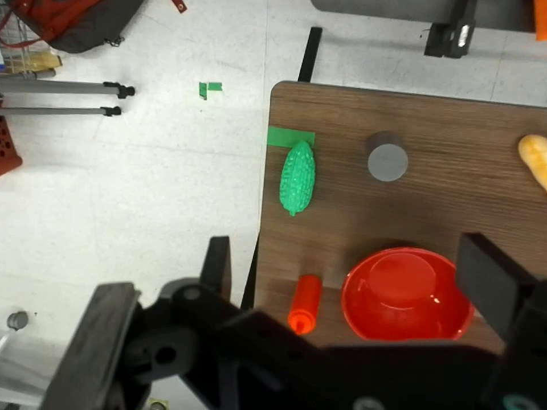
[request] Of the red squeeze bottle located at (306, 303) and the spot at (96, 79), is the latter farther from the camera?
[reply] Yes.
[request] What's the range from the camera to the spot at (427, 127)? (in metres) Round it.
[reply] 0.50 metres.
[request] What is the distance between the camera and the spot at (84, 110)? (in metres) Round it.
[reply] 1.24 metres.
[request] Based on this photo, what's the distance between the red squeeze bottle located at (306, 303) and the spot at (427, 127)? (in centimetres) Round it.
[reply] 27 centimetres.
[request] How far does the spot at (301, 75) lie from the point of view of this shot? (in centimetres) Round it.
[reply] 104 centimetres.
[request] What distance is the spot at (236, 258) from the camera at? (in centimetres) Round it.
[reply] 150 centimetres.
